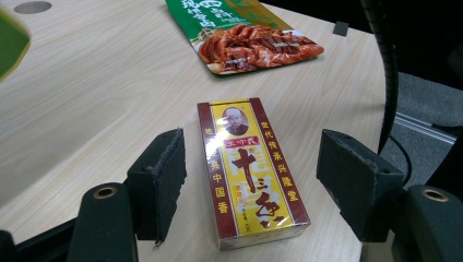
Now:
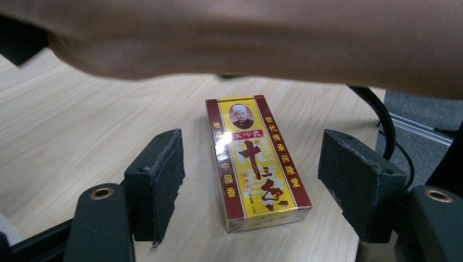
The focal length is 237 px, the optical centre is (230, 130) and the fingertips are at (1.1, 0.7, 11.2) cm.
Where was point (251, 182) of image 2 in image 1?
[245, 196]
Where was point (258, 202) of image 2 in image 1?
[252, 218]
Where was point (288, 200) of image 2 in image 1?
[285, 215]
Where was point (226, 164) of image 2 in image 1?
[218, 175]
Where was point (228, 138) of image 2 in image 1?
[221, 145]
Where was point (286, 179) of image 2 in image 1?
[283, 192]
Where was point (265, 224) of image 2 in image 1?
[260, 241]
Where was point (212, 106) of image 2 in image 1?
[204, 110]
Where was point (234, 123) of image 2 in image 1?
[227, 129]
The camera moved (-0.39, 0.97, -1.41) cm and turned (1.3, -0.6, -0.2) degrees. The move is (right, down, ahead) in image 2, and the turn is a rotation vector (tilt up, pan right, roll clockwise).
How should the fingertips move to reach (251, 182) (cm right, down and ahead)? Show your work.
Same point in image 1: (245, 196)
Lens distortion: small
Corrected for the turn = (245, 196) rotated by (-1.3, 0.6, 0.2) degrees = (247, 202)
Parallax in y = 202 - 182 = 20 px
Pixels from centre = 202 - 130 = 72 px
Depth = (focal length * move down - pixels from centre * move ahead) / parallax = (237 * 0.97 - 72 * (-1.41)) / 20 = (229.89 - (-101.52)) / 20 = 331.41 / 20 = 16.6 cm
Right of the camera = (x - centre x) * depth / focal length = (251 - 230) * 16.6 / 237 = 1.5 cm
Down from the camera = (y - centre y) * depth / focal length = (182 - 130) * 16.6 / 237 = 3.6 cm
Offset = (right, down, depth) - fingertips = (1.5, 3.6, 16.6) - (1.1, 0.7, 11.2) = (0.4, 2.9, 5.4) cm
If I closed now, would that point be between the fingertips? no
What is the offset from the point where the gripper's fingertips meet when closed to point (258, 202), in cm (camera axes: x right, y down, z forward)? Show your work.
Same point in image 1: (252, 218)
Lens distortion: small
Corrected for the turn = (252, 218) rotated by (-1.3, 0.6, 0.2) degrees = (254, 224)
Parallax in y = 224 - 202 = 22 px
Pixels from centre = 224 - 130 = 94 px
Depth = (focal length * move down - pixels from centre * move ahead) / parallax = (237 * 0.97 - 94 * (-1.41)) / 22 = (229.89 - (-132.54)) / 22 = 362.43 / 22 = 16.5 cm
Right of the camera = (x - centre x) * depth / focal length = (258 - 230) * 16.5 / 237 = 1.9 cm
Down from the camera = (y - centre y) * depth / focal length = (202 - 130) * 16.5 / 237 = 5.0 cm
Offset = (right, down, depth) - fingertips = (1.9, 5.0, 16.5) - (1.1, 0.7, 11.2) = (0.8, 4.3, 5.3) cm
If I closed now, would that point be between the fingertips? no
